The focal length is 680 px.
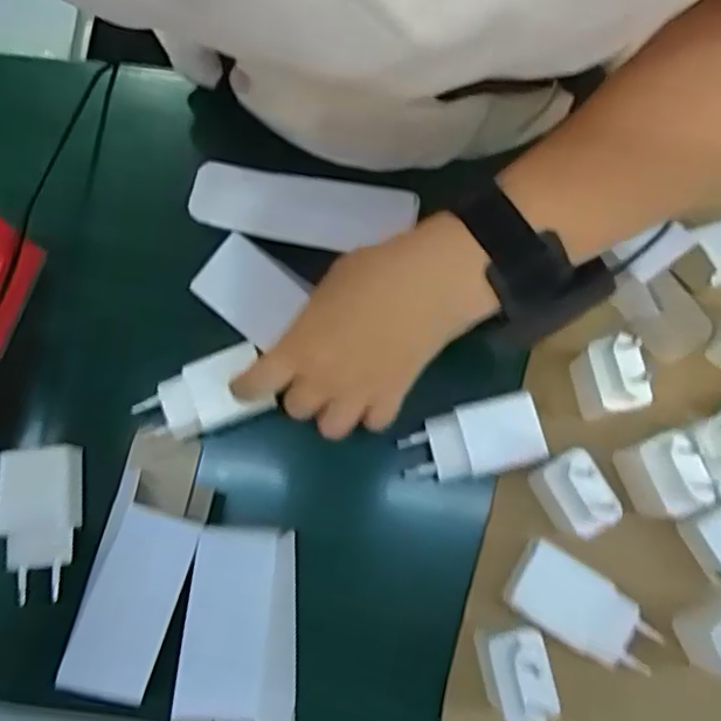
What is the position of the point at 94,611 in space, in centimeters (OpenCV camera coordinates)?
(-13.6, 12.7, 35.4)

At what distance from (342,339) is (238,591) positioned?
5.60 inches

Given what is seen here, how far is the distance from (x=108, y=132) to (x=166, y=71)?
0.063 metres

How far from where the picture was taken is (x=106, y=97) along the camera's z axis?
0.454m

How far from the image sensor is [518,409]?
0.385m

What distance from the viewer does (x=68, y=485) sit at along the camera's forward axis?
385 mm

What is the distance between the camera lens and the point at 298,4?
20.0cm

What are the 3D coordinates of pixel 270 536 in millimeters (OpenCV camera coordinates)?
(-47, 92, 363)

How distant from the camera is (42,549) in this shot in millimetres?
380

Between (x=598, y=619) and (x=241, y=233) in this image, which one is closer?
(x=598, y=619)

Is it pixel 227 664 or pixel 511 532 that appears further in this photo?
pixel 511 532

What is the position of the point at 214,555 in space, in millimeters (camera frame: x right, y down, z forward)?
(-77, 102, 365)

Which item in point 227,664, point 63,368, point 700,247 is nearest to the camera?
point 227,664

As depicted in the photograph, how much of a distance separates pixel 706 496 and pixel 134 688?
30.0 centimetres

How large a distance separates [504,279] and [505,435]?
0.387 feet

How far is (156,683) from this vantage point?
35.3 cm

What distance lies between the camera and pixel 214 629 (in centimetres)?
35.4

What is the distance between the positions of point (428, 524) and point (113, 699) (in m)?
0.524

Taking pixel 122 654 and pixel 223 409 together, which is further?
pixel 223 409

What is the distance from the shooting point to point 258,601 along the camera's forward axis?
1.169 ft

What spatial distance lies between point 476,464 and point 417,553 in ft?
1.531

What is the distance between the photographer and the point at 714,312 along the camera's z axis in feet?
1.364

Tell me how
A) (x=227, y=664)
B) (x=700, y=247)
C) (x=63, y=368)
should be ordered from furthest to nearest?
(x=63, y=368) > (x=700, y=247) > (x=227, y=664)
